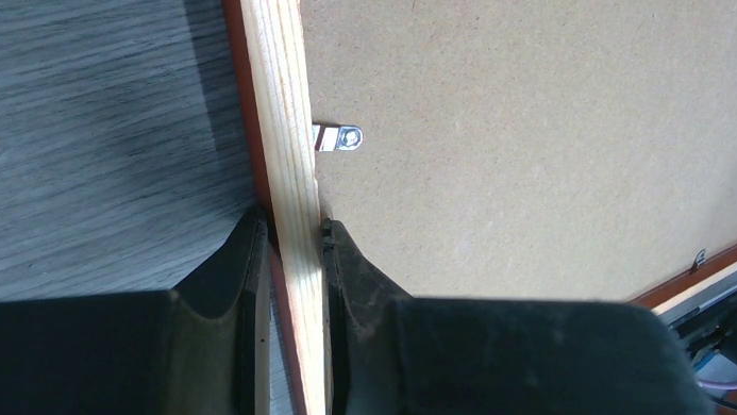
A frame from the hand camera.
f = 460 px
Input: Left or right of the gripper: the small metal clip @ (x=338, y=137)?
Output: Right
